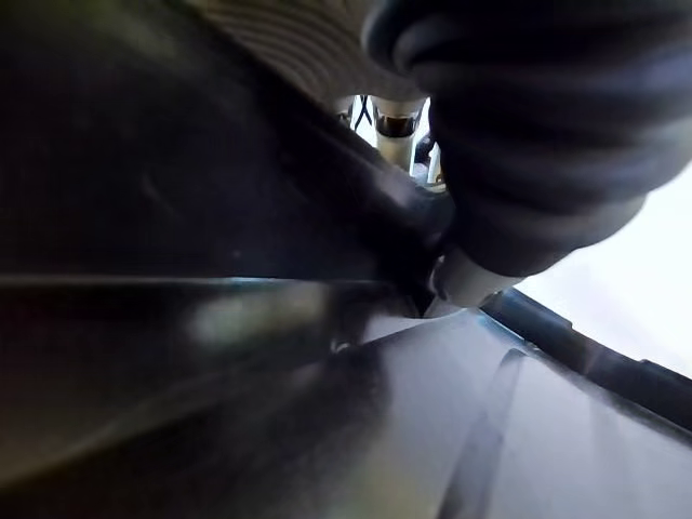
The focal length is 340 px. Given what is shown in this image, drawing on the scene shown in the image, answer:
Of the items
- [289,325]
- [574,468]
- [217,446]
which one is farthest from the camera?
[574,468]

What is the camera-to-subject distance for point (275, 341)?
0.078 meters

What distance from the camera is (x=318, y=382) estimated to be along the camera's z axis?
0.086 meters

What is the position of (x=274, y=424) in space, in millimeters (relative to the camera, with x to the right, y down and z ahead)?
(-16, 30, 69)

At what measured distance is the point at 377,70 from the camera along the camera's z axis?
0.244 feet

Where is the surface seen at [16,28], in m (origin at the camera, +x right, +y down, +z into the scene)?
(-0.041, -0.030, 0.040)

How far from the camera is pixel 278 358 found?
80mm

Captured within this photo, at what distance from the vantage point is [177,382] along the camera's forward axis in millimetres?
61

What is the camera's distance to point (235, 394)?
6.9cm

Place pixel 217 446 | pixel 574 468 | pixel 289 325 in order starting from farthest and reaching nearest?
pixel 574 468 > pixel 289 325 > pixel 217 446

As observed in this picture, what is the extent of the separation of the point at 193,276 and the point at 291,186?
28 millimetres

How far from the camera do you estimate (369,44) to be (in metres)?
0.060

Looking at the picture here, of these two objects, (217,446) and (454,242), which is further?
(454,242)

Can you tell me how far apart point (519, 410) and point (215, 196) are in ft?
0.413

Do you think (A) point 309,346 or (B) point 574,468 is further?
(B) point 574,468

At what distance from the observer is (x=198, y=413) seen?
6.2 centimetres

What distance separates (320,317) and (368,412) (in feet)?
0.089

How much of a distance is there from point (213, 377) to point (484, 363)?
112 mm

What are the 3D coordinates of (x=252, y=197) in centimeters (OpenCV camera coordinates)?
(-2.1, -1.7, 7.0)

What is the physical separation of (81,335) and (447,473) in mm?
82

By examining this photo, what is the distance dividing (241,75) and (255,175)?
0.057 feet

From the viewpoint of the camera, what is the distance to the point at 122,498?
0.169 ft

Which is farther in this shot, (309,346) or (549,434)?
(549,434)
